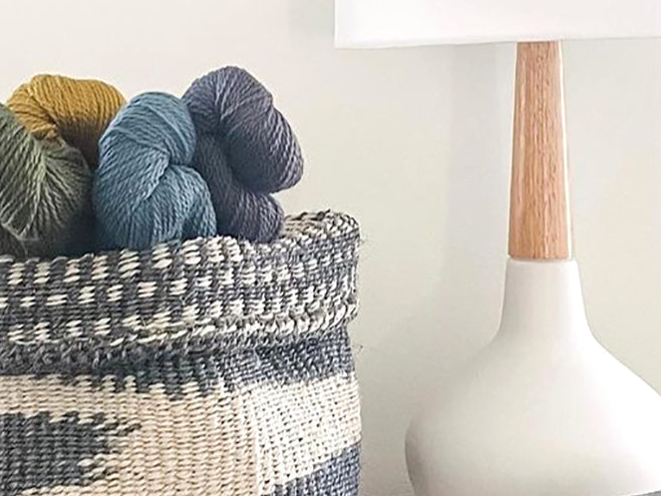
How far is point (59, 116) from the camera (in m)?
0.810
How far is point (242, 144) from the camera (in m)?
0.807
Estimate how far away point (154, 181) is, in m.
0.757
